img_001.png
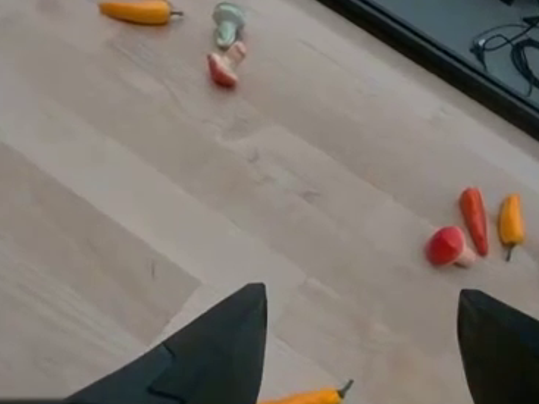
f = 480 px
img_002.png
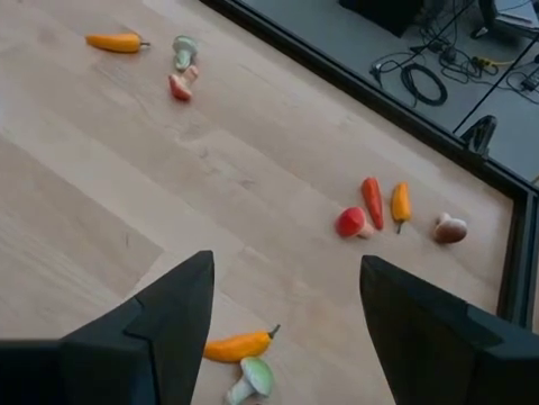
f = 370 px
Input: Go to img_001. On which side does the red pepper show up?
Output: Right.
